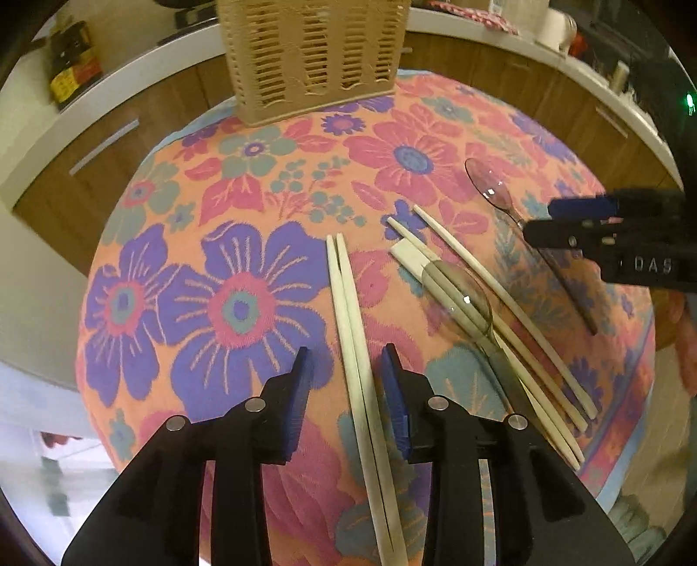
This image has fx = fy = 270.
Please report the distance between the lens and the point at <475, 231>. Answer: 16.8 centimetres
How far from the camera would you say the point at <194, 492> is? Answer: 4.7 centimetres
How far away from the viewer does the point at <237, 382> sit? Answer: 12.2 centimetres
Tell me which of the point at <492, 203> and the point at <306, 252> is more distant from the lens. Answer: the point at <492, 203>
